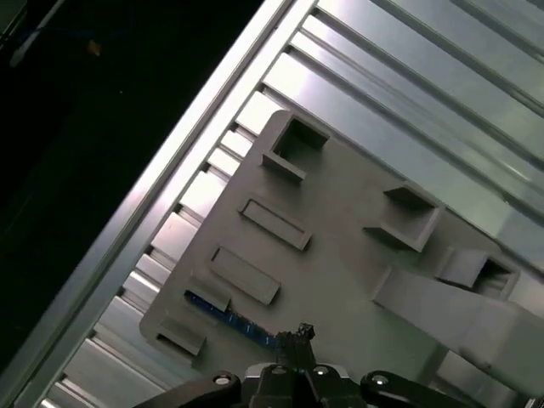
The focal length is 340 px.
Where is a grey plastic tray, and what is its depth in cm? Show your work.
Pixel: (295, 246)
Edges: (208, 217), (438, 362)
Apparent size = sqrt((438 - 208)^2 + (362 - 217)^2) = 272 px
Actual size ≈ 21.6 cm
Depth = focal length * actual size / apparent size = 340 * 21.6 / 272 = 27.0 cm
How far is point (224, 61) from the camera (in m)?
0.274
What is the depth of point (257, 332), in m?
0.248
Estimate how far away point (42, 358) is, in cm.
26.0
